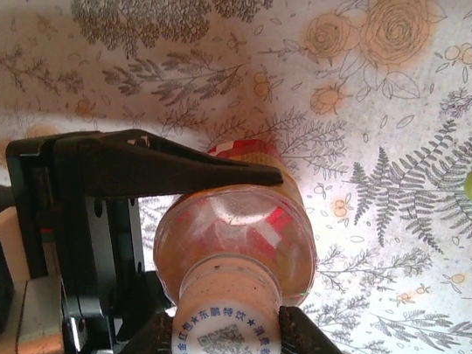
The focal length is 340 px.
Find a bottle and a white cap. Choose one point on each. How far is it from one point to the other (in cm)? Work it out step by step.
Bottle: at (206, 242), depth ≈ 13.0 cm
White cap: at (226, 347), depth ≈ 8.9 cm
Difference across the image ≈ 2.5 cm
Depth difference = 13.0 - 8.9 = 4.1 cm
Distance = sqrt(difference across the image^2 + depth difference^2) = sqrt(2.5^2 + 4.1^2) = 4.8 cm
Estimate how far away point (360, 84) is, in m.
0.226
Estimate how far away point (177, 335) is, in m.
0.089
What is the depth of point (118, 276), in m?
0.168
